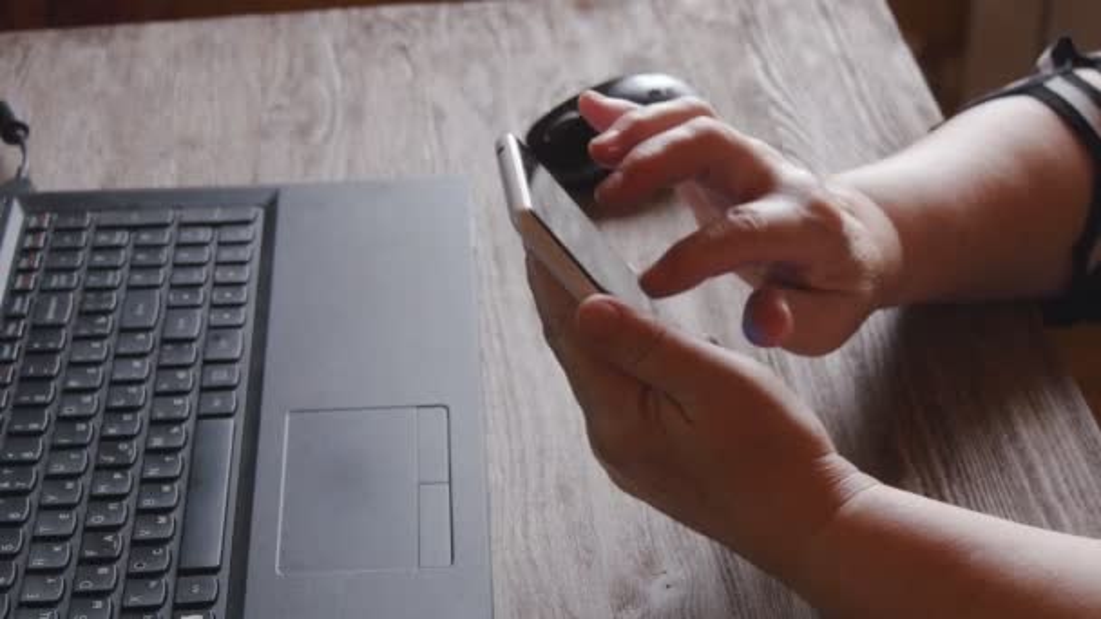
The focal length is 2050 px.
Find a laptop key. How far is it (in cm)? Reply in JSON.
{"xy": [207, 496], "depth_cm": 114.2}
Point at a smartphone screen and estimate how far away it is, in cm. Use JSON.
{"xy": [580, 236], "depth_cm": 114.0}
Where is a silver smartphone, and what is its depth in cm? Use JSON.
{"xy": [562, 230], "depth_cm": 110.7}
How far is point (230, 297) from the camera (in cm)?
125.8
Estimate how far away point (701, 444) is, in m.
1.096
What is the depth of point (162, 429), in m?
1.172
